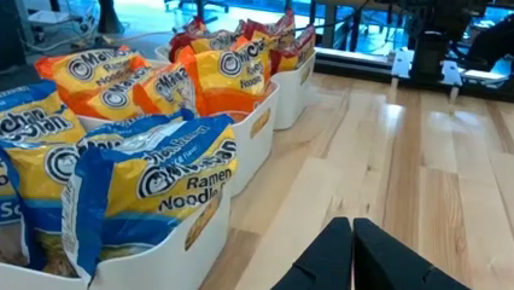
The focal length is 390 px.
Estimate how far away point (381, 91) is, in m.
0.694
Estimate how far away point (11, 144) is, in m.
0.216
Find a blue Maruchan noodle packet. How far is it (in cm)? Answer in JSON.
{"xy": [140, 184], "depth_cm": 18.9}
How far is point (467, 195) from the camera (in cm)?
42.3
